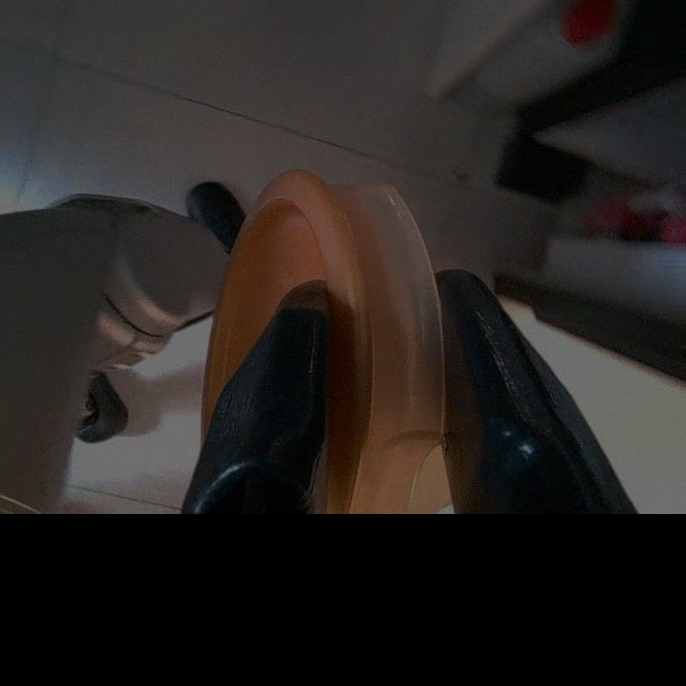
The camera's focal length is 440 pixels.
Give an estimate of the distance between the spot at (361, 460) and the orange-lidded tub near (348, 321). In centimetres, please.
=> 2.5 centimetres
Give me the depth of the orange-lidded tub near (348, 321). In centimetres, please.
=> 8.2 centimetres
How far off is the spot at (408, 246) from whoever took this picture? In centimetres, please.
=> 9.1 centimetres
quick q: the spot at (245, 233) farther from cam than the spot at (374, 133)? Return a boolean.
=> False
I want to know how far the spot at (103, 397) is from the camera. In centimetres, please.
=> 61.1 centimetres
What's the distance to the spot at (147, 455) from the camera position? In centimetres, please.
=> 65.1 centimetres
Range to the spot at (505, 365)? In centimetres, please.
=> 6.4 centimetres
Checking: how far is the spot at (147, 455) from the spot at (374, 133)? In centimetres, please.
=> 59.1 centimetres
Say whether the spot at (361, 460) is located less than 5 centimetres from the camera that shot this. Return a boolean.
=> False
